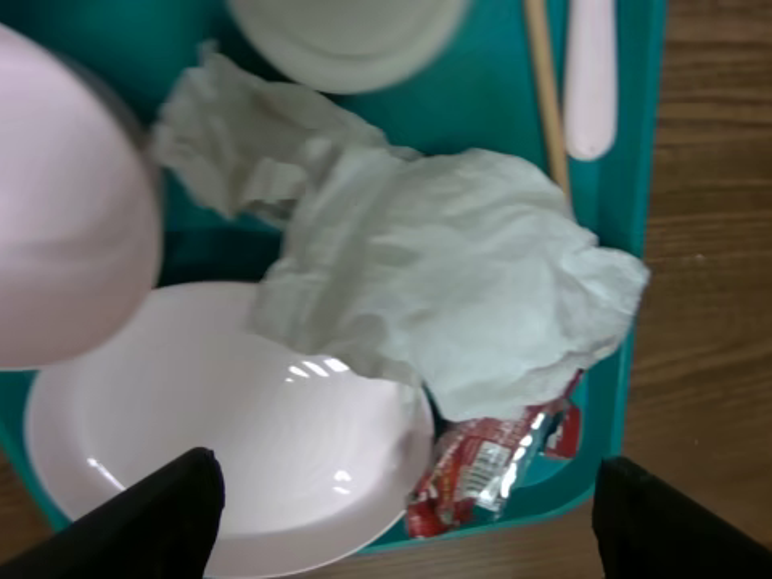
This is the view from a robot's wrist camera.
- whats the distance to the white bowl at pixel 28,219 from the gripper fingers
I need it in cm. Roughly is fine.
- The gap is 19 cm.
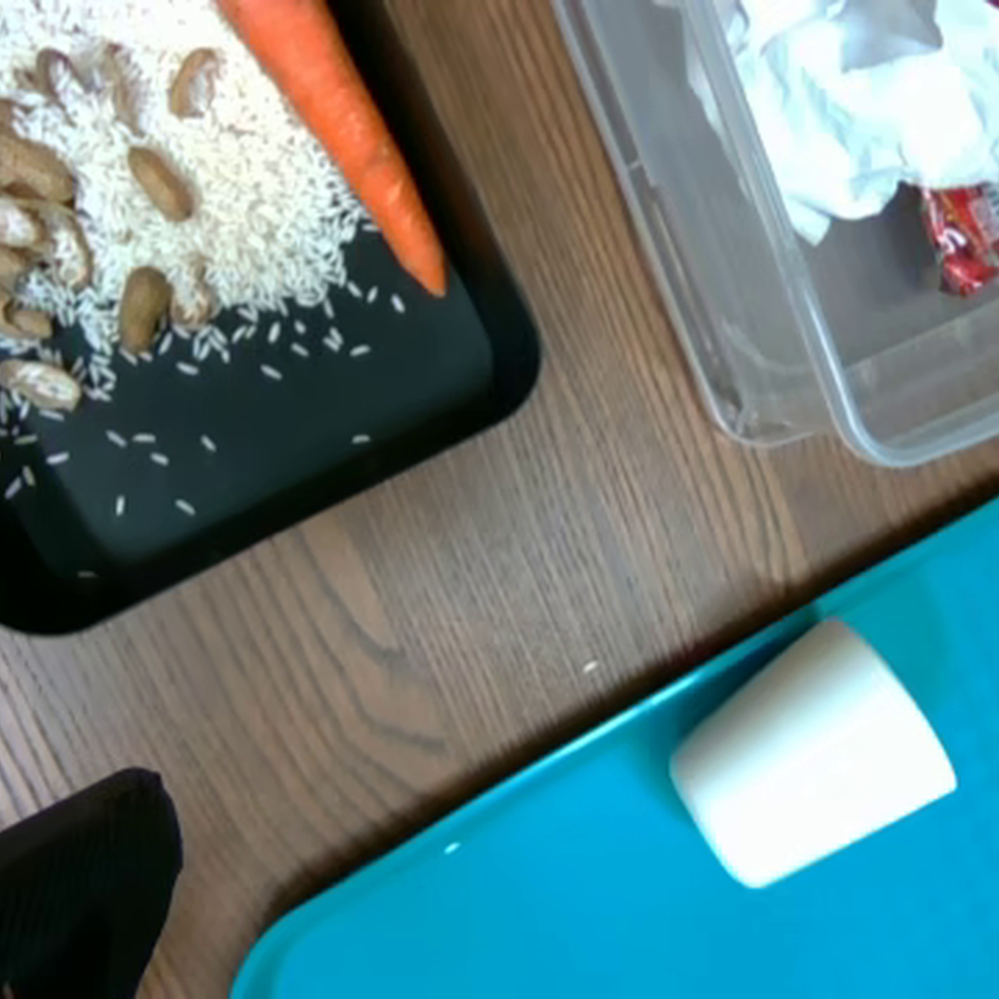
- whats the distance to the teal tray at pixel 559,897 from the gripper fingers
I need it in cm. Roughly is fine.
- The gap is 29 cm.
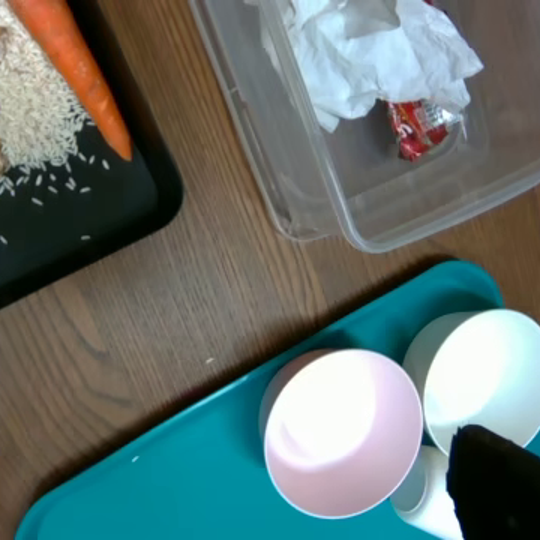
- whats the distance to the orange carrot at pixel 45,29 from the gripper fingers
I need it in cm. Roughly is fine.
- The gap is 27 cm.
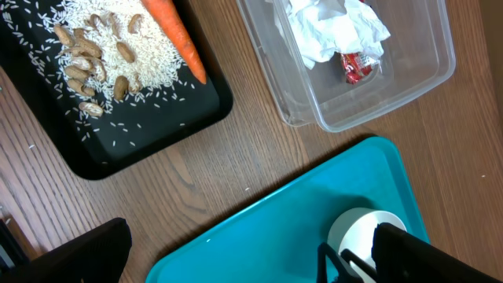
- whats the distance to the teal tray at pixel 257,248 from the gripper fingers
I need it in cm. Roughly is fine.
- The gap is 30 cm.
